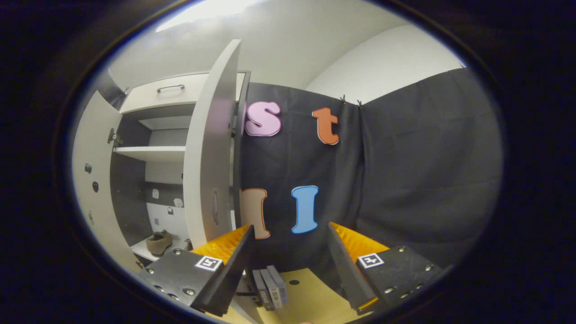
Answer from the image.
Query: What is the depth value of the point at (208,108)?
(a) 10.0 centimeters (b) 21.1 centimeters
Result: a
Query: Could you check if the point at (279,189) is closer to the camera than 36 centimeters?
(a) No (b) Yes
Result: a
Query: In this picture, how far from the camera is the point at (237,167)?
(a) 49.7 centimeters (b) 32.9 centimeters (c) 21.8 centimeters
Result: b
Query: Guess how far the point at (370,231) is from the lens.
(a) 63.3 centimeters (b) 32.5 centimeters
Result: a
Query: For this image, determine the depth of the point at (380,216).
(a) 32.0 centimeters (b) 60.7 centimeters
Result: b
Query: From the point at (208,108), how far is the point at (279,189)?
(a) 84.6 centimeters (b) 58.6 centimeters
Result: b
